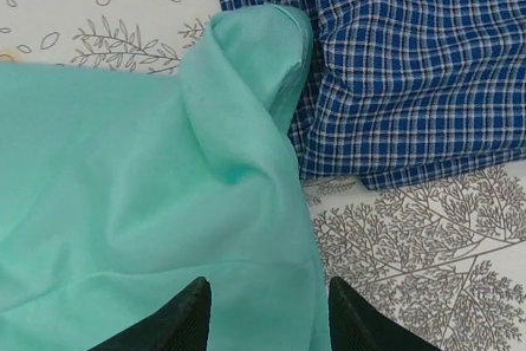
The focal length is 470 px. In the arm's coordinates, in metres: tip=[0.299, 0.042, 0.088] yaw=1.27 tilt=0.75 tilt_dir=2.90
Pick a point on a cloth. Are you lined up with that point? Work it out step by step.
Cloth: pixel (473, 54)
Where the gripper would land if lowered straight down: (273, 265)
Offset right in the image ≈ 0.073 m
Offset up in the image ≈ 0.080 m
Image right, in the arm's axes = (cos(yaw), sin(yaw)) = (cos(1.27), sin(1.27)) = (0.296, 0.955)
Image up, in the arm's axes = (-sin(yaw), cos(yaw)) = (-0.955, 0.296)
Move = offset right × image right + offset up × image up = 0.073 × (0.296, 0.955) + 0.080 × (-0.955, 0.296) = (-0.055, 0.093) m
Goal = tip + move = (0.299, 0.042) + (-0.055, 0.093) = (0.244, 0.135) m
Length of the move = √((-0.055)² + 0.093²) = 0.108 m
Lined up (within 0.02 m)? 0.108 ≥ 0.02, so no
